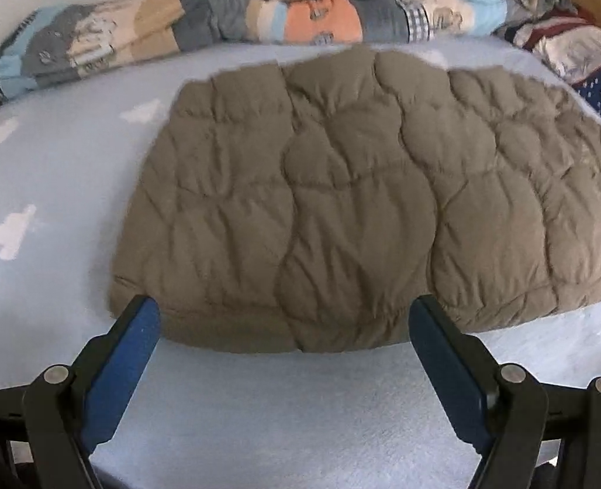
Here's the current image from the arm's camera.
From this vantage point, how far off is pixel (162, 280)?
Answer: Depth: 9.0 inches.
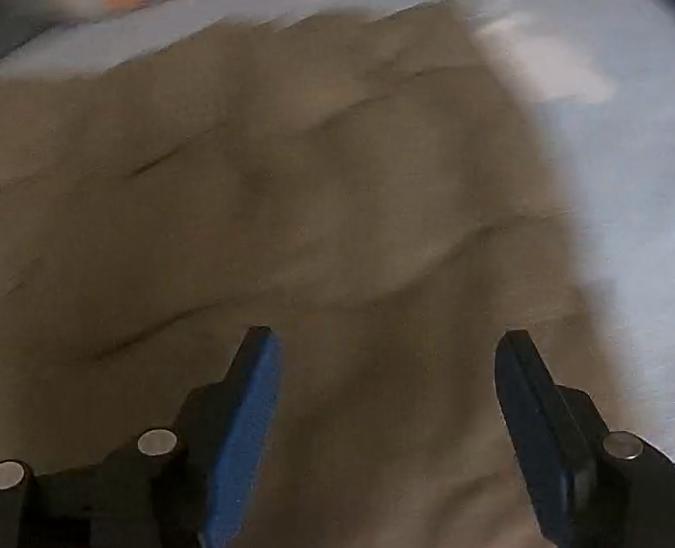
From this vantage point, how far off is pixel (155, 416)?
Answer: Depth: 6.1 inches.
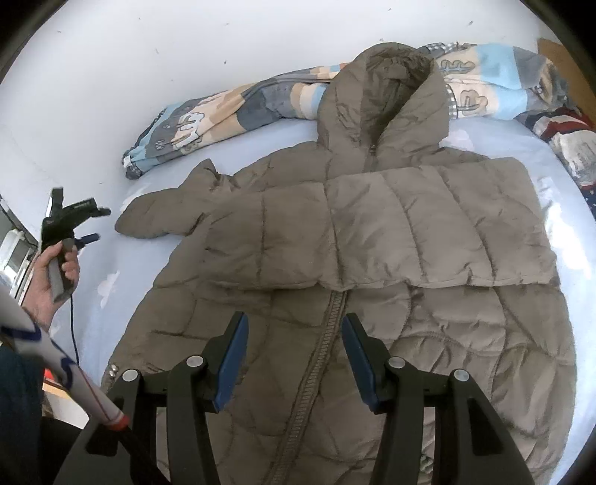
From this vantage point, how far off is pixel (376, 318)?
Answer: Depth: 6.6 inches.
